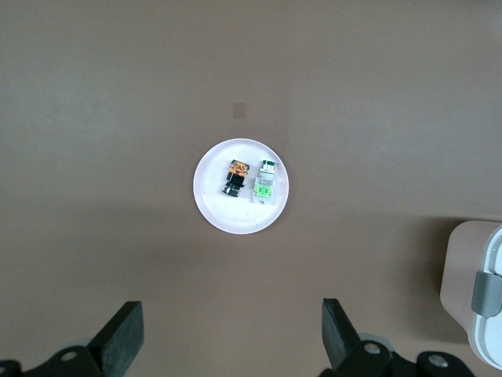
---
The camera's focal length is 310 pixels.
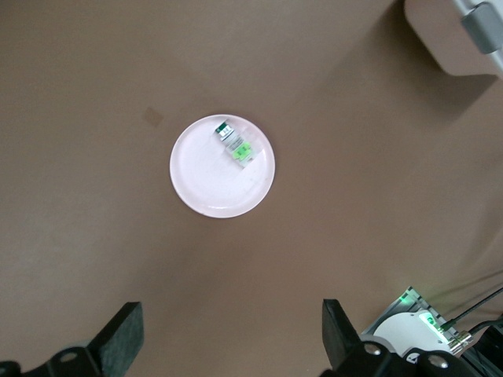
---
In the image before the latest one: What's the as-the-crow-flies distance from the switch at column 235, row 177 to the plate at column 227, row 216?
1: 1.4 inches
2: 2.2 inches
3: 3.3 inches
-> 3: 3.3 inches
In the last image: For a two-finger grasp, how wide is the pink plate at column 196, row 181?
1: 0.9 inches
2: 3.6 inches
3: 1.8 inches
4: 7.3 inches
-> 4: 7.3 inches
